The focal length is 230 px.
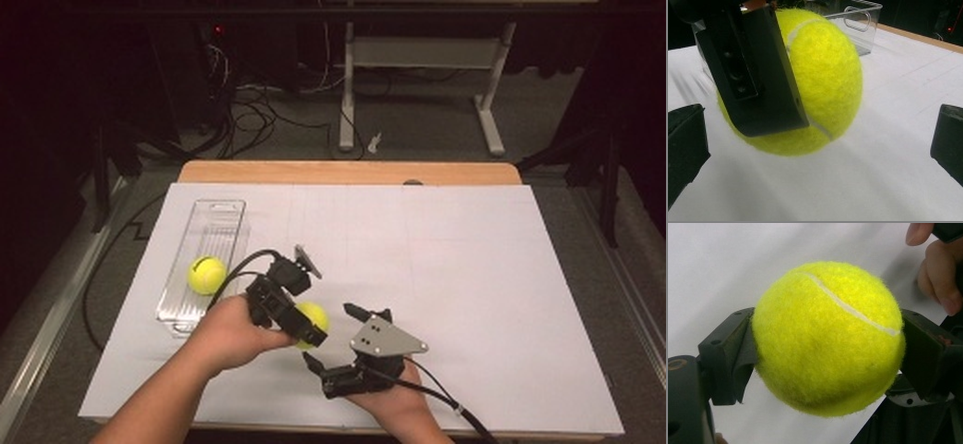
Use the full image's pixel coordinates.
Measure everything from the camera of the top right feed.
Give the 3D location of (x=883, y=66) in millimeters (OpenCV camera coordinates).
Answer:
(98, -65, 342)

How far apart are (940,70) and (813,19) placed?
0.31 meters

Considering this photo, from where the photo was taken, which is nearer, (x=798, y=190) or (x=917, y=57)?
(x=798, y=190)

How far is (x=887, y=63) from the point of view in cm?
35.2

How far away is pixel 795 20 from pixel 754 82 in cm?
3.6

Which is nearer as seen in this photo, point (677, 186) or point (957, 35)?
point (677, 186)

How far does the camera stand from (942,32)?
1.75m

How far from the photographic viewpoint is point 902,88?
29.1 cm

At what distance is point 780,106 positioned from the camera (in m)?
0.07

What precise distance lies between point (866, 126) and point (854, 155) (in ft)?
0.14

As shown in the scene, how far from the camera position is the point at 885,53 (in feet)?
1.25

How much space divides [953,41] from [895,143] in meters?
1.83

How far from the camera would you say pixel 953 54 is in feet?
1.28

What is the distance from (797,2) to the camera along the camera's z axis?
0.454 ft

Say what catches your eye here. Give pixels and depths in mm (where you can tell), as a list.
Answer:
- clear tray [851, 7]
- ball [830, 78]: 82 mm

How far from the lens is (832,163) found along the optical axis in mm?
186

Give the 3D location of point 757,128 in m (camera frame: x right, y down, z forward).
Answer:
(-0.019, 0.006, 0.073)

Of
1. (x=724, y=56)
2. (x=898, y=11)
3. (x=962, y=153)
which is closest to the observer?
(x=724, y=56)
